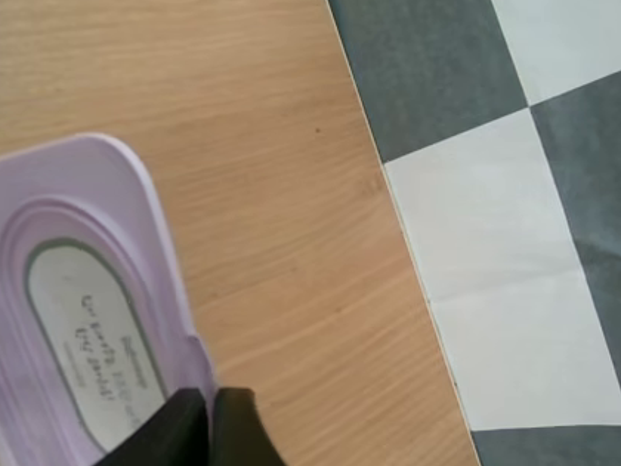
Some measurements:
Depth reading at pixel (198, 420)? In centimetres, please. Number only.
10.2

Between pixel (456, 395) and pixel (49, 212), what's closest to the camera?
pixel (49, 212)

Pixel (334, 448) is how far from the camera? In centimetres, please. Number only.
24.0

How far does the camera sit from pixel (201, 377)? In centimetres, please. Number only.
12.3

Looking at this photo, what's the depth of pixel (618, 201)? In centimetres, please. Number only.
25.5

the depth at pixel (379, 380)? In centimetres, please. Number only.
25.8

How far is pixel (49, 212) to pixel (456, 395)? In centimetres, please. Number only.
22.0

